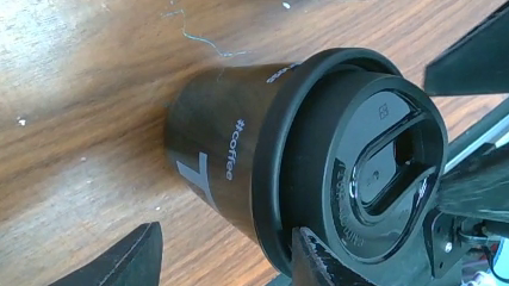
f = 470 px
| the black cup approach depth from the fingertips (centimetres) | 1.6 |
| the black cup left-right relation to gripper | right |
